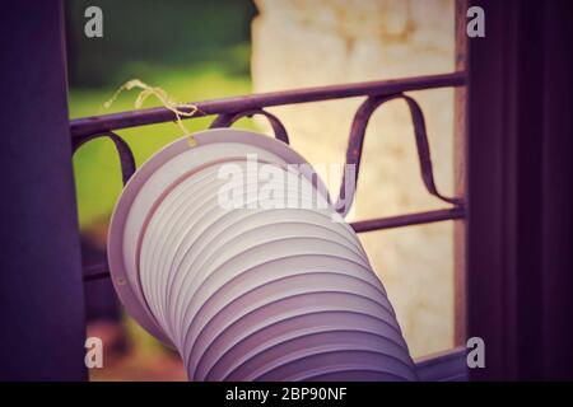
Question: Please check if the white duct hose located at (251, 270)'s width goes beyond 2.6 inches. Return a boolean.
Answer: true

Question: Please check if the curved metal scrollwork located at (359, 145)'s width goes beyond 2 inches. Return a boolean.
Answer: true

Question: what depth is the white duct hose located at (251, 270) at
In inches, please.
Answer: 27.2 inches

